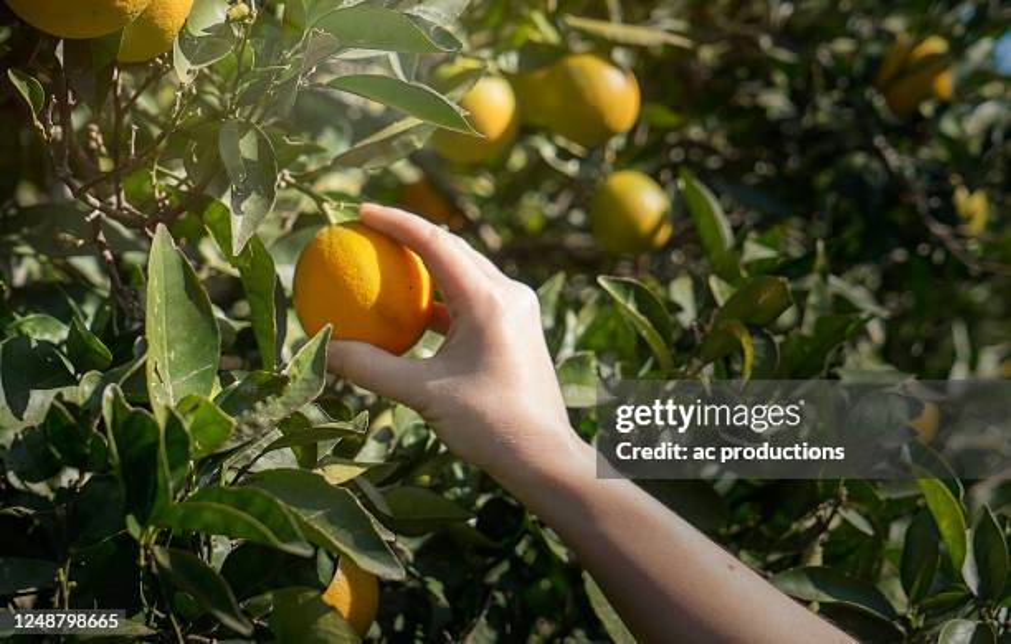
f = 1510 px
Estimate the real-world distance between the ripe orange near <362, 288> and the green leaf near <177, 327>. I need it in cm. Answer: 10.5 cm
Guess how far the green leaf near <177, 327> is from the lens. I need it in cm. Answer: 74.2 cm
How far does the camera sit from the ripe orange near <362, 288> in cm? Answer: 80.1 cm
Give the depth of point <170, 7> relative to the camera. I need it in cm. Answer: 74.2 cm
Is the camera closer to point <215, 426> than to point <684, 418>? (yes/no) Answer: Yes
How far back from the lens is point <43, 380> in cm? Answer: 75.5 cm
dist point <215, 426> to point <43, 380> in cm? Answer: 11.5 cm
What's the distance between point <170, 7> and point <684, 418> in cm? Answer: 40.5 cm
